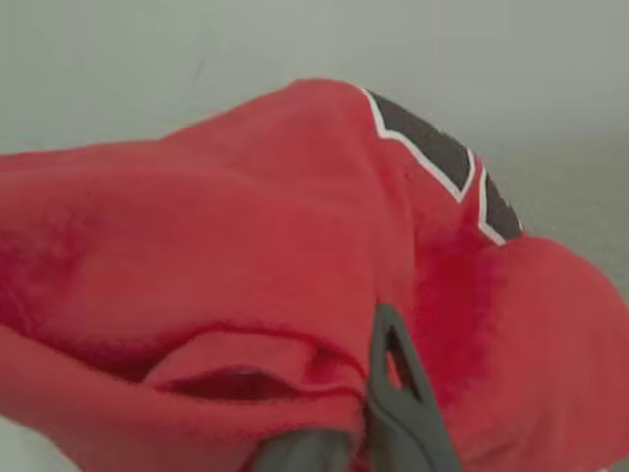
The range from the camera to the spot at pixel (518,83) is 417 mm.
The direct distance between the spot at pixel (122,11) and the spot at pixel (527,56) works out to 280 mm.
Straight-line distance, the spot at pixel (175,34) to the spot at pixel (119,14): 33 mm.
